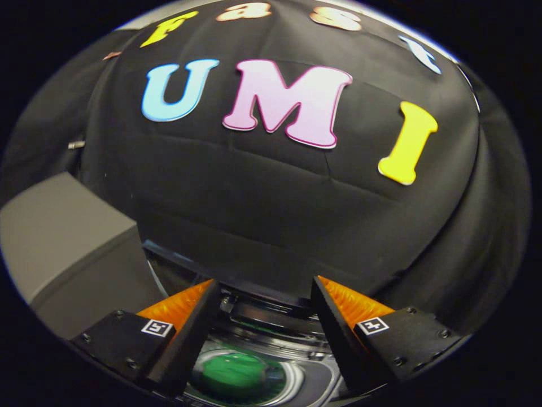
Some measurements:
The point at [391, 115] has a depth from the camera of 43.2 cm.
The depth of the point at [122, 127] is 57.8 cm.
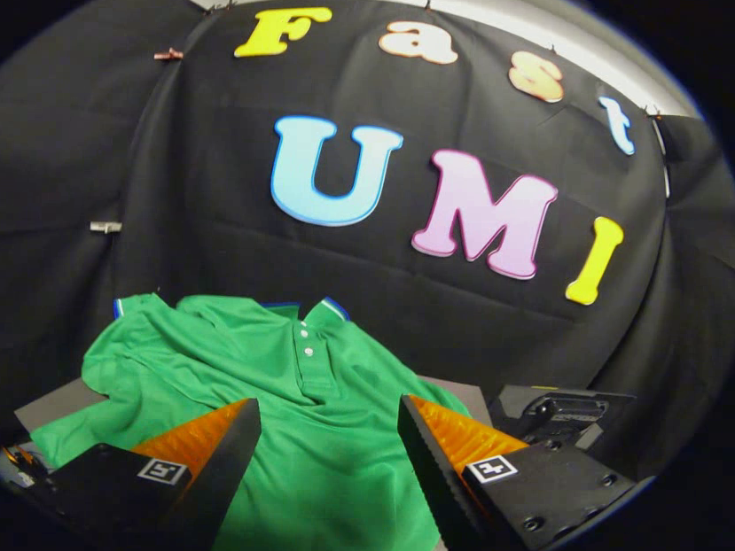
The point at [418, 407] has a depth from the camera of 12.7 cm.
The depth of the green polo shirt located at [291, 394] is 19.1 cm.
